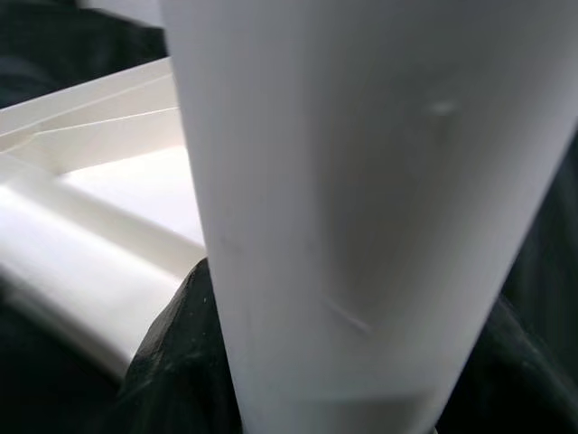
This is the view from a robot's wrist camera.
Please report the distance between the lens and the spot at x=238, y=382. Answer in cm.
6.2
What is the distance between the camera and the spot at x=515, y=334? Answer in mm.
61
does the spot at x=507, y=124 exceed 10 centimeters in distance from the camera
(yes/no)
No.
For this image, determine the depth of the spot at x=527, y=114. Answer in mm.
64
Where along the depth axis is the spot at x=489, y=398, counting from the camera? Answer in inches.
2.3
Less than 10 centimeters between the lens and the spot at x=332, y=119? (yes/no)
Yes.
